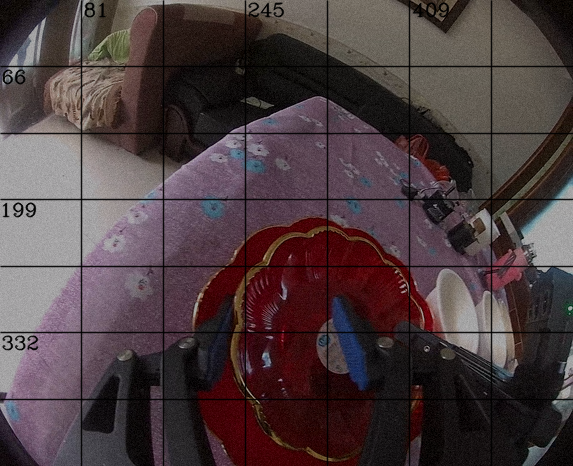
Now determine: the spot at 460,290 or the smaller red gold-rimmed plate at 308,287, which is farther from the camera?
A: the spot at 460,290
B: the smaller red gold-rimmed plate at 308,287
A: the spot at 460,290
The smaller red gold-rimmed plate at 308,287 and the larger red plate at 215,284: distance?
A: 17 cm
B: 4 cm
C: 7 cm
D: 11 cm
C: 7 cm
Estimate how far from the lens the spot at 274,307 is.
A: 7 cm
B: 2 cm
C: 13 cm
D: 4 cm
C: 13 cm
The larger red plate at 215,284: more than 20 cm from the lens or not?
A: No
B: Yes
A: No
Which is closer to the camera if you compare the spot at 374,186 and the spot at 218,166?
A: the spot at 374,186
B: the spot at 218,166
B: the spot at 218,166
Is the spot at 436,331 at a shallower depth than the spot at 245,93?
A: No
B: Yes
B: Yes
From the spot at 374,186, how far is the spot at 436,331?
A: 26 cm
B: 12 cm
A: 26 cm
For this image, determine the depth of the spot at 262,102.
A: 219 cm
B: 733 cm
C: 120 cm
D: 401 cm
C: 120 cm
